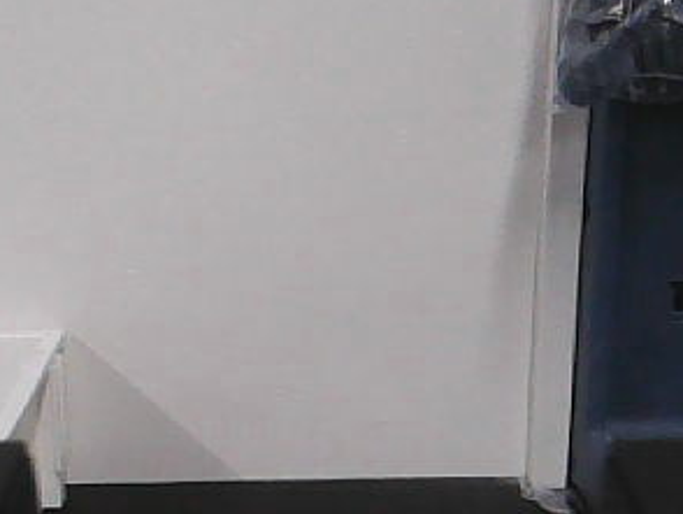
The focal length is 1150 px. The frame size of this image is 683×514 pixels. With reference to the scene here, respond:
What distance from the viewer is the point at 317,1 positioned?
0.697m

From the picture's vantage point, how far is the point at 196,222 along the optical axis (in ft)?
2.416

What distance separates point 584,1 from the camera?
62.8cm

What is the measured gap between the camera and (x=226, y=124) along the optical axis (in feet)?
2.353

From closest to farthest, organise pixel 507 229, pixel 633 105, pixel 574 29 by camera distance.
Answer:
pixel 574 29 → pixel 633 105 → pixel 507 229

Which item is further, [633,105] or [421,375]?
[421,375]

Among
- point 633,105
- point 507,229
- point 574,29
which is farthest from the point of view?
point 507,229

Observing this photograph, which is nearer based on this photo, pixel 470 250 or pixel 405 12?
pixel 405 12

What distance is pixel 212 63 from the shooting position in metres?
0.706

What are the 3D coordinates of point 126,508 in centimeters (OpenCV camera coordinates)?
(-14.0, 16.4, 75.7)

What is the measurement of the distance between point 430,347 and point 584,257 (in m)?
0.118

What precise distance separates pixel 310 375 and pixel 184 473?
11.2 cm

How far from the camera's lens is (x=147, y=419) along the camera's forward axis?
0.779 meters

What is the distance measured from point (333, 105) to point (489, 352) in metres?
0.196

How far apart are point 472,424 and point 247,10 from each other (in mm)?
315

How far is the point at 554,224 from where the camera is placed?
733mm

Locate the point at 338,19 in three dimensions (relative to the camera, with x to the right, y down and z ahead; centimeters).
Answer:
(-0.2, -14.5, 70.1)

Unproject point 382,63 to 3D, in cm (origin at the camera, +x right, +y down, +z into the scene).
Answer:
(2.5, -12.0, 71.0)

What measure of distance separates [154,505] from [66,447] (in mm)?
73

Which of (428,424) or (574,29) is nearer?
(574,29)

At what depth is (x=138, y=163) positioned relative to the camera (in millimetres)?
723

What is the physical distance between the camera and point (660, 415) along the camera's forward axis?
755 millimetres

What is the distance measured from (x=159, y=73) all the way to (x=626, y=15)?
0.279 m
